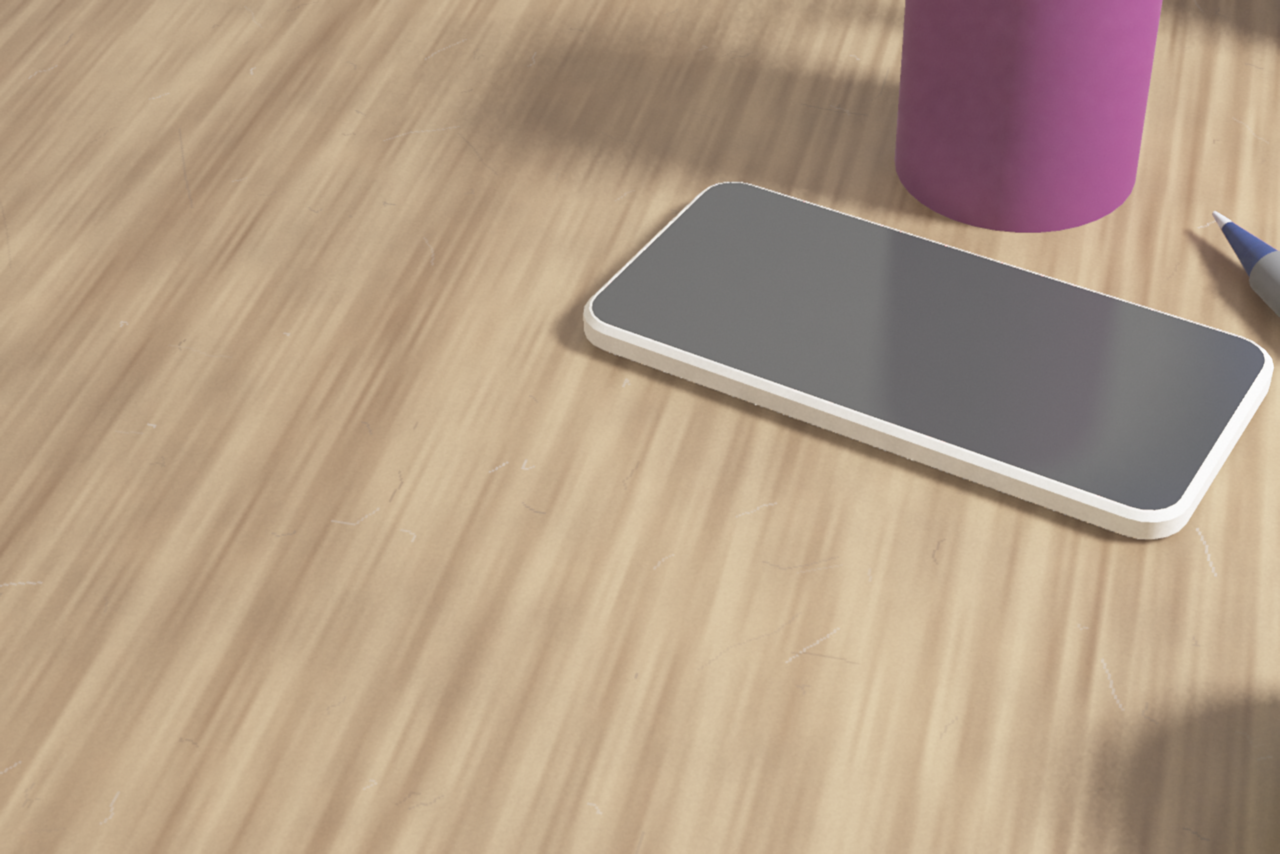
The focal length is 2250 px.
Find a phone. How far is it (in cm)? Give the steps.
Location: (938, 356)
Opposite edges: (628, 262), (1230, 450)
Span in pixels = √((1230 − 628)² + (450 − 262)²) = 631 px
Actual span ≈ 15.5 cm
Distance = focal length × actual span ÷ span in pixels = 2250 × 15.5 ÷ 631 = 55.3 cm
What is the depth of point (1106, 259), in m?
0.58
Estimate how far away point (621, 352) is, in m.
0.55
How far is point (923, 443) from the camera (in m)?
0.51
